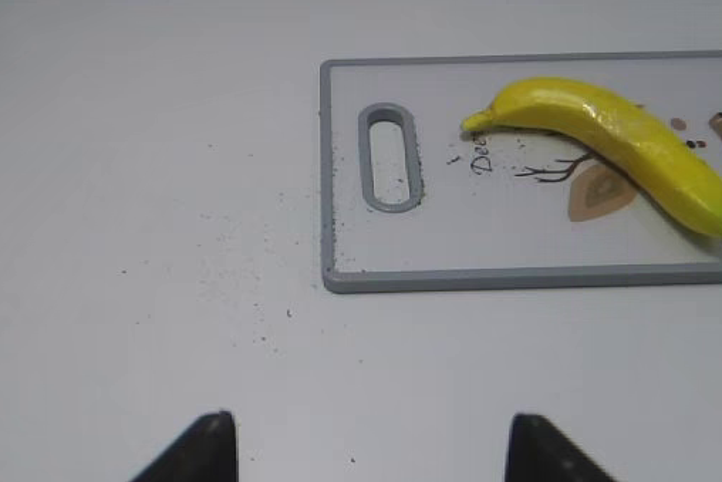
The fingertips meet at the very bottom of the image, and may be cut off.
I'm trying to aim at the banana at pixel 620,138 — tell me the sideways and up/down shift. [inches] Format: JSON Positive means right and up.
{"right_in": 6.5, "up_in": 0.0}
Would you say the board at pixel 512,279 is less than 7 inches from the gripper's fingertips? Format: JSON
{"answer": false}
What advance is still needed to bring the fingertips level with the banana at pixel 620,138 in inches? Format: JSON
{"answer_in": 14.0}
